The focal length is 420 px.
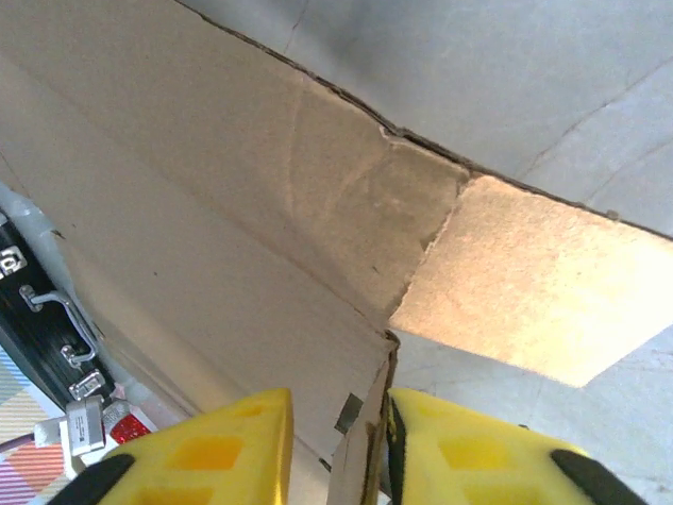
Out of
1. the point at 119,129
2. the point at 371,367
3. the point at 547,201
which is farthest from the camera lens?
the point at 119,129

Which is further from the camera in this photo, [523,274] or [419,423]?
[523,274]

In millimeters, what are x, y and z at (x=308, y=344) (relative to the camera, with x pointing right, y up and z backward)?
(-13, -43, -196)

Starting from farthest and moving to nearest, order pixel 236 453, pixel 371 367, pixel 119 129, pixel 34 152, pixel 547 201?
pixel 34 152, pixel 119 129, pixel 371 367, pixel 547 201, pixel 236 453

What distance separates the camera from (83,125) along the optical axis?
0.227 meters

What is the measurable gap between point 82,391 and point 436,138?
23.64 inches

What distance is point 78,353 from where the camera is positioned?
0.526m

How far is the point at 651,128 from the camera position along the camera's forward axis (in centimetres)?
8.5

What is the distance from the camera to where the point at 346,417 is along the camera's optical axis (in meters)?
0.213

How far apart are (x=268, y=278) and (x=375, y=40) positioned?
0.111 metres

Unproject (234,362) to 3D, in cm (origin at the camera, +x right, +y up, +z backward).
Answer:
(-6.7, -7.2, -27.2)

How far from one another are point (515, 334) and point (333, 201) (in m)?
0.069

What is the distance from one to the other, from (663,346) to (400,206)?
0.251 feet

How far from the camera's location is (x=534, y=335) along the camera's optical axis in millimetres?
120

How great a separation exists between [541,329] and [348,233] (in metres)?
0.065

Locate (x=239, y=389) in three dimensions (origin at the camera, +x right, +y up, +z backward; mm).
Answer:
(-69, -98, -295)

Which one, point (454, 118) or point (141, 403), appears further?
point (141, 403)

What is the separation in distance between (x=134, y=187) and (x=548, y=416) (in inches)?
8.74

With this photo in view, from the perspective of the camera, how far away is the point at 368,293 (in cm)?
14.9

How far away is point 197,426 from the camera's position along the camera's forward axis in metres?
0.073

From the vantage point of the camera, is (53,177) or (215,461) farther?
(53,177)

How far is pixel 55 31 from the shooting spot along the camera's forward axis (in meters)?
0.193

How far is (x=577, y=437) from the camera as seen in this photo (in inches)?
5.47
